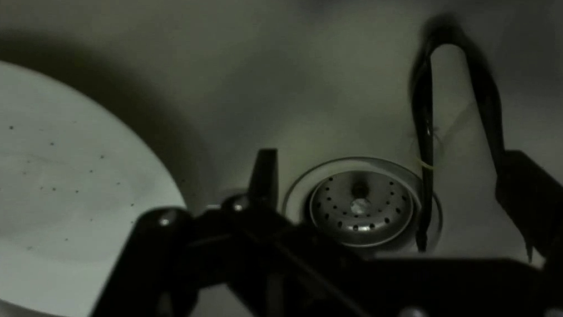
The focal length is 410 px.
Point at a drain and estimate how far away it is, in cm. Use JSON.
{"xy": [361, 207], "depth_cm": 31.0}
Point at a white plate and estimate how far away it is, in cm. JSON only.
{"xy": [59, 176], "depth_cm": 29.0}
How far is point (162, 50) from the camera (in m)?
0.245
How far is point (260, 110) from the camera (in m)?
0.260
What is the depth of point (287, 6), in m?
0.224
